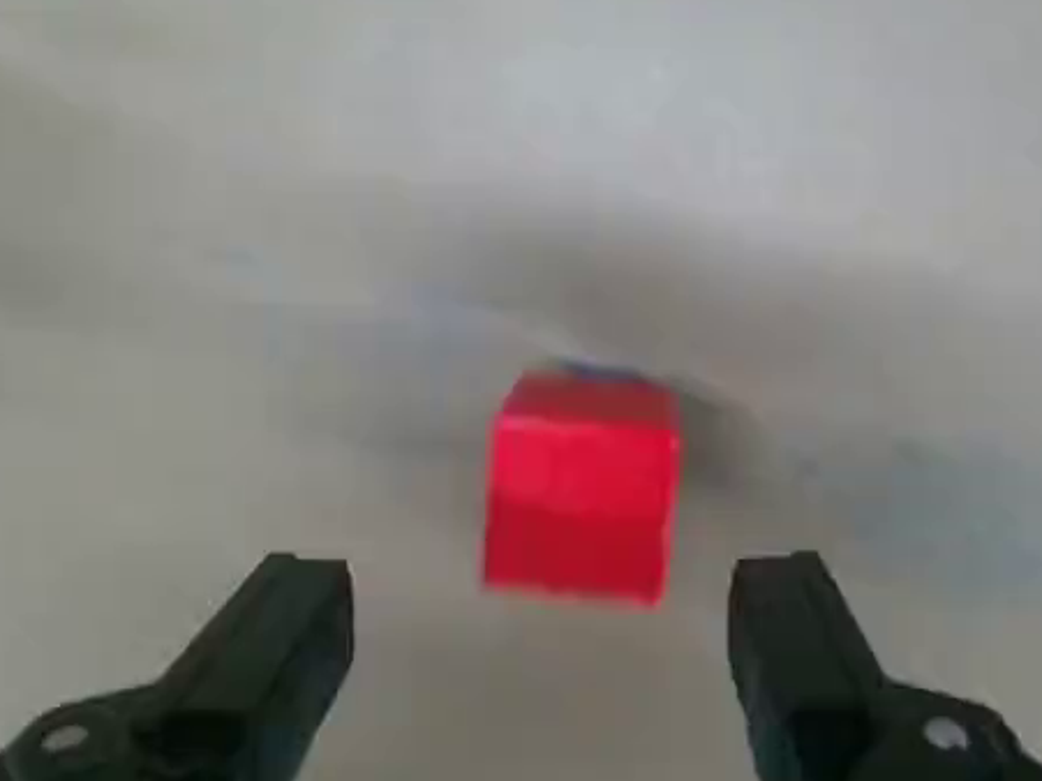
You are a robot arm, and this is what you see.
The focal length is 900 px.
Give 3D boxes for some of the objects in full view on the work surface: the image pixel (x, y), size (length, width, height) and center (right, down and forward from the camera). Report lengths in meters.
- red cube: [585, 463]; [0.048, 0.047, 0.105]; [0.023, 0.019, 0.290] m

